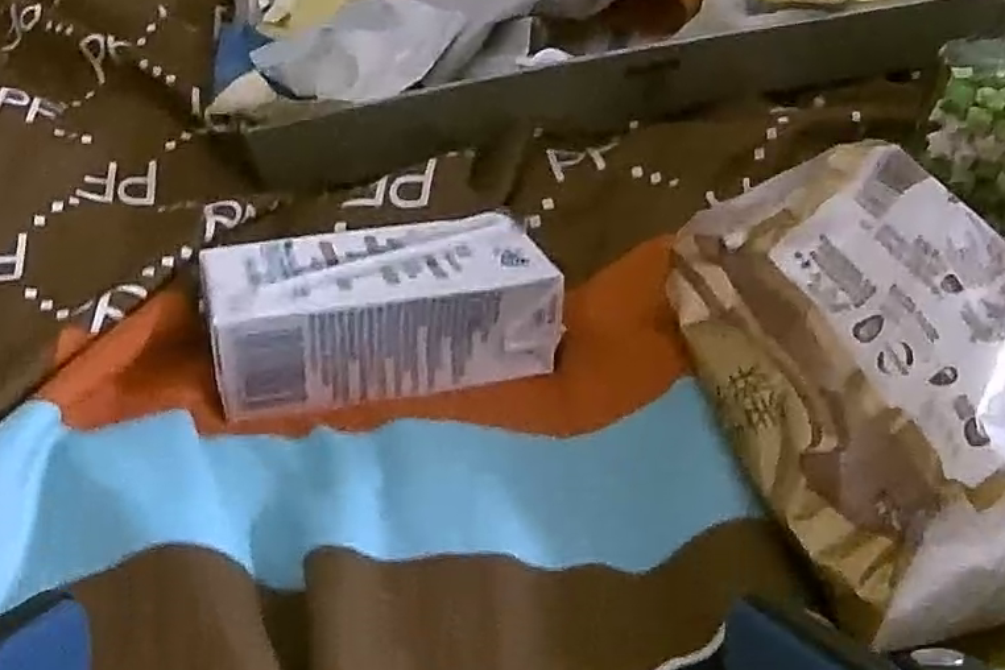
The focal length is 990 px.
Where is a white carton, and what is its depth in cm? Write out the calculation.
Location: (435, 306)
Edges: (211, 335), (562, 291)
Size in the image = sqrt((562 - 211)**2 + (335 - 291)**2) = 354 px
True size ~ 10.9 cm
Distance from the camera = focal length * true size / size in the image = 990 * 10.9 / 354 = 30.5 cm
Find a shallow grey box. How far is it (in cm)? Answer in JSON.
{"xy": [941, 3], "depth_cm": 37.2}
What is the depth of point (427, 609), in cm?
21.8
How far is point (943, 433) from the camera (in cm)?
20.8
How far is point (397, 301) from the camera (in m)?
0.297
